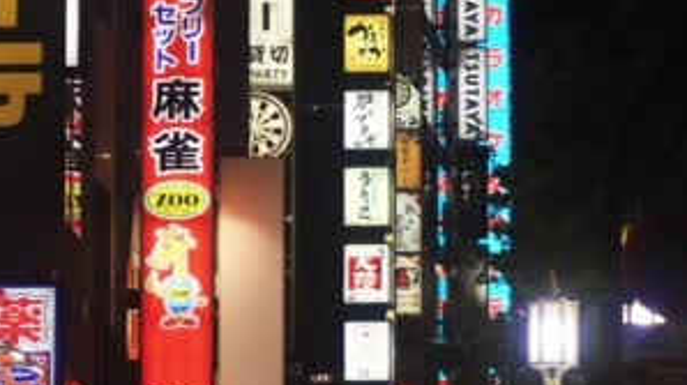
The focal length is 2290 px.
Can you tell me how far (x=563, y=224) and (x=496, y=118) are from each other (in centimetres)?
3316

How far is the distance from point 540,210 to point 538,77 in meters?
2.20

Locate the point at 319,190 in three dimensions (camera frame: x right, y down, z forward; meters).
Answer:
(-0.57, -0.05, 54.35)

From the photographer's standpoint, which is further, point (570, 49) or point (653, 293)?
point (570, 49)

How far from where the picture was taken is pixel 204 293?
30.9m

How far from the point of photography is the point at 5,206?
77.5 ft

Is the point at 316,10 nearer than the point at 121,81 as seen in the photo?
No

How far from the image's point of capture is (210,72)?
30848 mm

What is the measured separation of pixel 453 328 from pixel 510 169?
18.2 metres

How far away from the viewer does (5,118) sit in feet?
74.9

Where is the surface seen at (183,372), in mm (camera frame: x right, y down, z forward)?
(-2168, 2433, 31037)

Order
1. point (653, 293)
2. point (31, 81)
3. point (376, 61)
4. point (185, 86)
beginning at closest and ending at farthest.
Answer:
1. point (653, 293)
2. point (31, 81)
3. point (185, 86)
4. point (376, 61)

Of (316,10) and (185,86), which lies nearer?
(185,86)

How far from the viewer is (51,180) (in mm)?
23291

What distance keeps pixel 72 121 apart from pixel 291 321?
2729cm

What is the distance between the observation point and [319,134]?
2135 inches

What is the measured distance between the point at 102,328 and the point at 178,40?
4.34 metres

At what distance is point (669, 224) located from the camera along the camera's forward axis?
13.7 m

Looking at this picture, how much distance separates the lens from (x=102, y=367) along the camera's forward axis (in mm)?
32260

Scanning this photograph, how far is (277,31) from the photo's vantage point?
4447cm

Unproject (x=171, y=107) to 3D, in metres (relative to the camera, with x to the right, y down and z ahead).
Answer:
(-2.29, -1.14, 30.51)

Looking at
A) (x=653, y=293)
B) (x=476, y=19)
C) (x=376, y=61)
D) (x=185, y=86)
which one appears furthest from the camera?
(x=476, y=19)

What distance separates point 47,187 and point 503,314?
30334 mm
